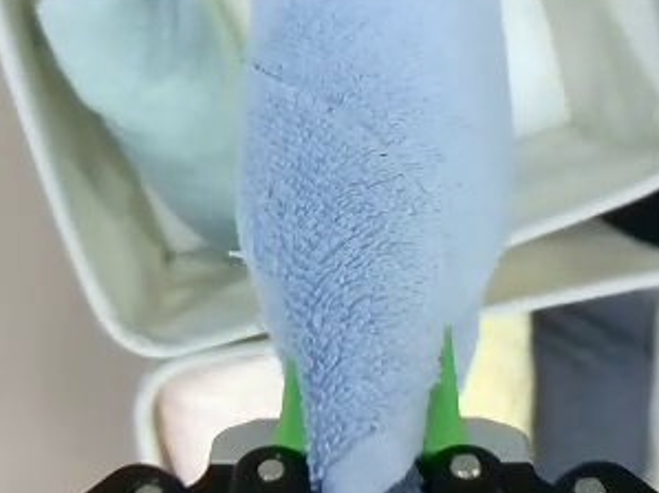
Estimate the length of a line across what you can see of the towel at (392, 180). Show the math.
Physical size ~ 5.3 cm
Endpoints: (241, 175), (510, 184)
Size in the image = sqrt((510 - 241)**2 + (184 - 175)**2) = 269 px
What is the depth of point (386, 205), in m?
0.14
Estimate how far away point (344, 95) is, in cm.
14.8
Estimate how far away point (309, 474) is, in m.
0.11
